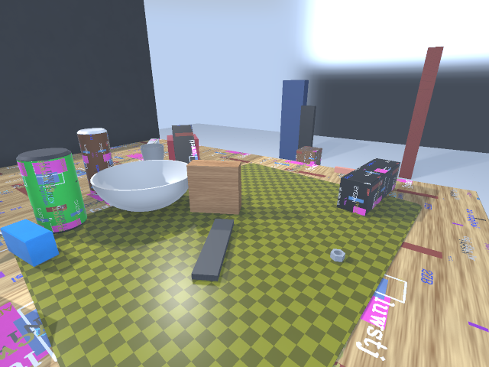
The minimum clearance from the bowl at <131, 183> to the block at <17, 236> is 90 mm.
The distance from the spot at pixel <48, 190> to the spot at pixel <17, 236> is 74 mm.
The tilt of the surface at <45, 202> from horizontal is 90°.
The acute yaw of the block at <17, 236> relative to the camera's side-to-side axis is 29°.
